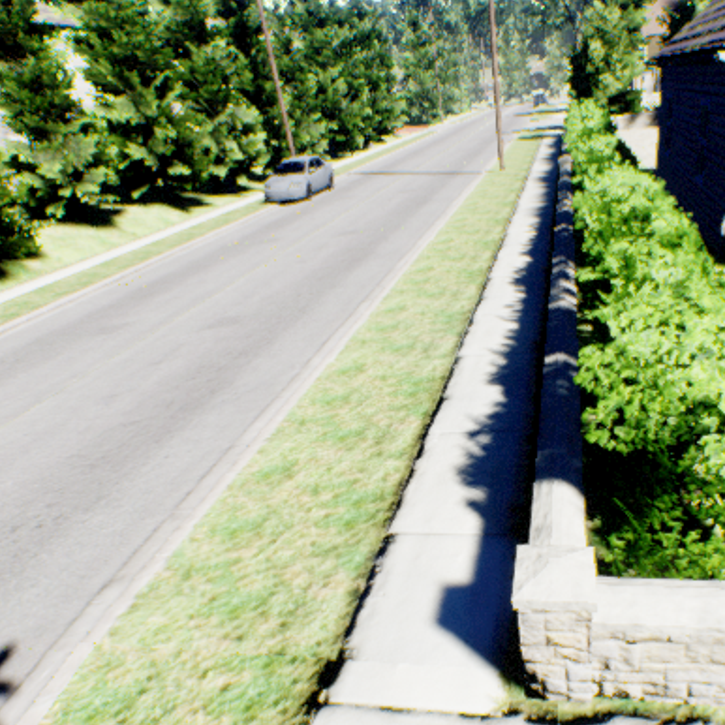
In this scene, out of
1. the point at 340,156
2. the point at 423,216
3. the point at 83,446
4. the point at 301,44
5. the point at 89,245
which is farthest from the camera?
the point at 340,156

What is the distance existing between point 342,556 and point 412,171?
3082cm

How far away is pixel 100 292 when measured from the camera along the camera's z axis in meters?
17.4

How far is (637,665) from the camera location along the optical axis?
3.07 m

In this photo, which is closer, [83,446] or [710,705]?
[710,705]

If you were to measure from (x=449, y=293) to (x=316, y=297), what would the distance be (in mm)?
3134

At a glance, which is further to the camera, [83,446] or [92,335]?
[92,335]

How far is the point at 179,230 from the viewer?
25.4 metres

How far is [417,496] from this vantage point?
560cm

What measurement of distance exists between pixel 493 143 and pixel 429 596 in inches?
1674

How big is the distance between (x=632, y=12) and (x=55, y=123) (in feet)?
109

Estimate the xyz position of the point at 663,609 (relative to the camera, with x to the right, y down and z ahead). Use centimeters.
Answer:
(163, 133, 293)

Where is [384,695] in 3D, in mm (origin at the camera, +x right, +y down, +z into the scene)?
(140, 2142, 3611)

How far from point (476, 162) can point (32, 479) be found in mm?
29971

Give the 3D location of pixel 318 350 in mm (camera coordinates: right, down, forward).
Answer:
(-664, -138, 10244)

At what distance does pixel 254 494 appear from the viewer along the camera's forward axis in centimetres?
619

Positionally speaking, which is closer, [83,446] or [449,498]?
[449,498]

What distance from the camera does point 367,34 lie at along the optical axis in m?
55.5

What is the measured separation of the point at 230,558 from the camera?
17.3 feet

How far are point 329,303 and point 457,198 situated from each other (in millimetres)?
12073

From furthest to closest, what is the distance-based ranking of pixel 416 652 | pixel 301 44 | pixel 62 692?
pixel 301 44
pixel 62 692
pixel 416 652

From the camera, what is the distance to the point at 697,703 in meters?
3.06

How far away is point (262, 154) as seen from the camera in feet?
113
